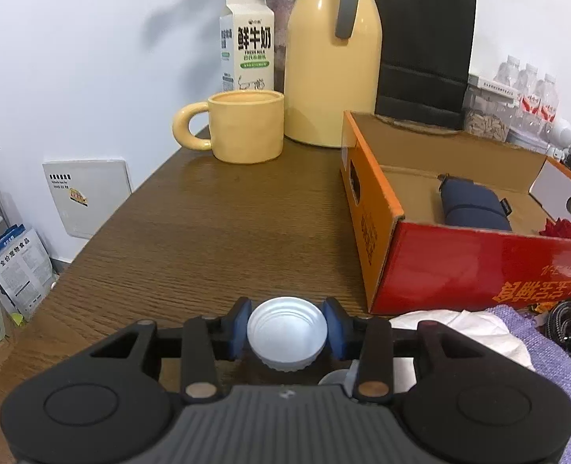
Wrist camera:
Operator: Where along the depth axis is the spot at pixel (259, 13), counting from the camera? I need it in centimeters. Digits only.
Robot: 37.6
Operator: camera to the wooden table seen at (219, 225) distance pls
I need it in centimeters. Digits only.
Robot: 25.0
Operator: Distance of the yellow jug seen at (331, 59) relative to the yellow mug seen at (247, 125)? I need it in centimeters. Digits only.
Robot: 14.3
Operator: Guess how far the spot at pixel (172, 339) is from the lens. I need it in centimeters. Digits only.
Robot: 9.2
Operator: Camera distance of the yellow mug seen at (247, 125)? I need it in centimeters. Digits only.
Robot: 32.2
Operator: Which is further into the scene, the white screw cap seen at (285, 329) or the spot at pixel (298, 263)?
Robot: spot at pixel (298, 263)
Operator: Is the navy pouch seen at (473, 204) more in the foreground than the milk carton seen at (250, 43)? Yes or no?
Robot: Yes.
